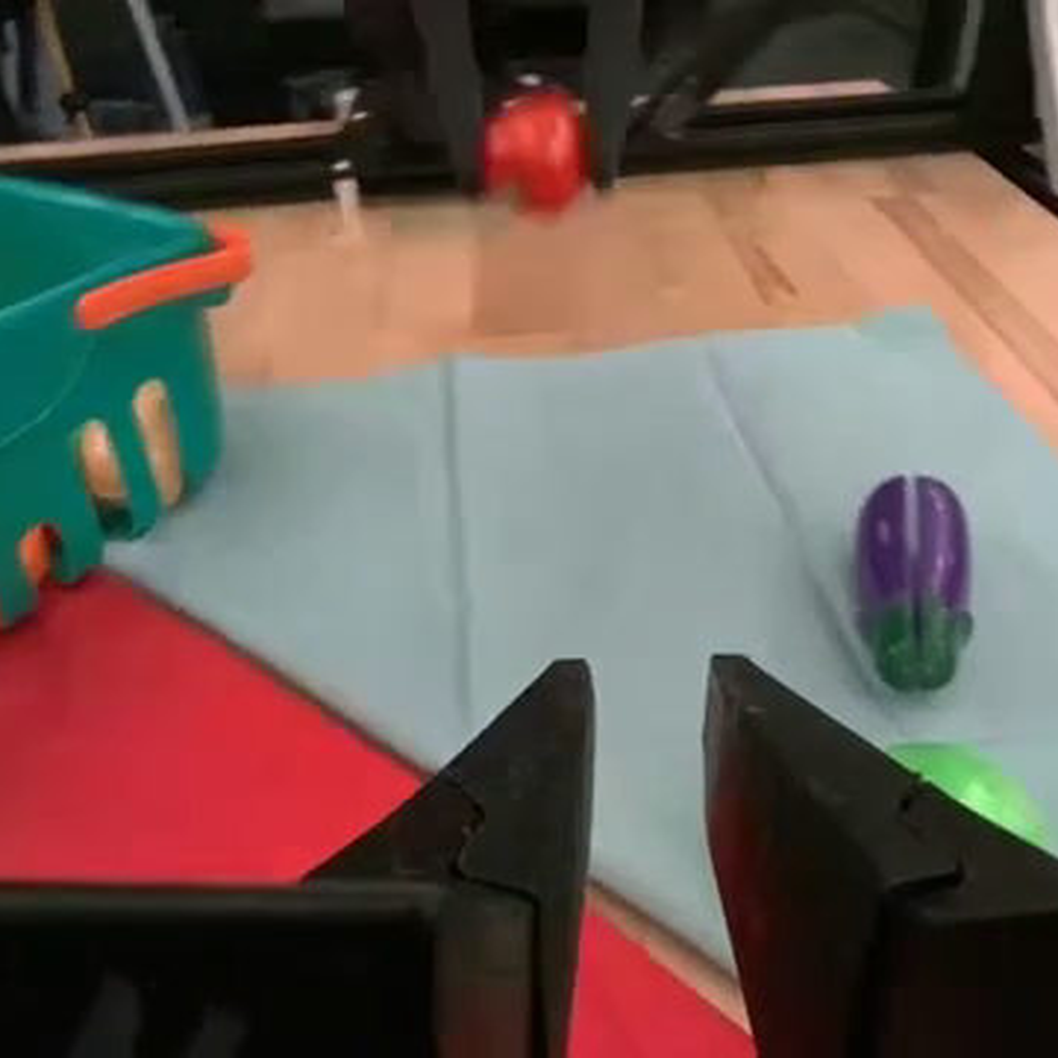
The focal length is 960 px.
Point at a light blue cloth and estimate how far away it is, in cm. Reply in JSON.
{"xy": [468, 518], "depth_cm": 33.1}
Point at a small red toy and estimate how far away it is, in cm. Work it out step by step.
Pixel: (533, 133)
Edges: (534, 89), (534, 213)
Apparent size = 213 - 89 = 124 px
Physical size ≈ 2.6 cm
Depth = focal length · physical size / apparent size = 960 · 2.6 / 124 = 20.1 cm
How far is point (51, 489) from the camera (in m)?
0.281
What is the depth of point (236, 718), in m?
0.264
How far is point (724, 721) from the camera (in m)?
0.092
